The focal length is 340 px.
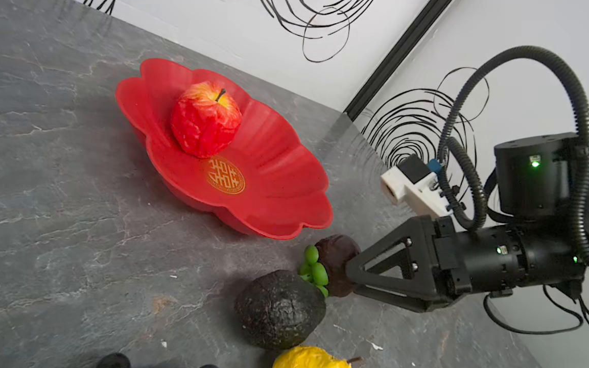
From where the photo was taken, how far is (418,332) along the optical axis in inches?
16.93

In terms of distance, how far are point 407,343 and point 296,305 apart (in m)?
0.22

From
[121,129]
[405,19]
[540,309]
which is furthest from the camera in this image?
[405,19]

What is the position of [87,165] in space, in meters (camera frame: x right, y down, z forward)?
(-0.178, -0.014, 0.293)

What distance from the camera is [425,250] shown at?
0.975 ft

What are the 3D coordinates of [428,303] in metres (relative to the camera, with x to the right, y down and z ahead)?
(0.130, 0.110, 0.330)

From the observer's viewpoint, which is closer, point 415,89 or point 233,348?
point 233,348

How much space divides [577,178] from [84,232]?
0.39 m

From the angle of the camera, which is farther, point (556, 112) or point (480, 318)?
point (556, 112)

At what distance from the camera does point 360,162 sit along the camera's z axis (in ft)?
2.39

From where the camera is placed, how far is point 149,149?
27.6 cm

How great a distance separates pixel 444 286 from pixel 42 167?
34.5 cm

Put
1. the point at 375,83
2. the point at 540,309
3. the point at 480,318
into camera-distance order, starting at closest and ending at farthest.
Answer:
1. the point at 480,318
2. the point at 540,309
3. the point at 375,83

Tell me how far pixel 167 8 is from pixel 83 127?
34.3cm

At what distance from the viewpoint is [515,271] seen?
0.30 metres

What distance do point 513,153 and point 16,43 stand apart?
47.9 centimetres

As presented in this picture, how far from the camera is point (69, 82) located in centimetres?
35.1

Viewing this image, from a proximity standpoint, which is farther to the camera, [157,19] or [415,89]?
[415,89]

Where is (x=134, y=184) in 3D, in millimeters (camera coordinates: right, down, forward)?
(-146, 1, 311)

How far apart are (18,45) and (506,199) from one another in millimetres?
490

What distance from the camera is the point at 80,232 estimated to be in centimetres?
24.8

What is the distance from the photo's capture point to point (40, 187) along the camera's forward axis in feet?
0.83

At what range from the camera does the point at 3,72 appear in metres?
0.31
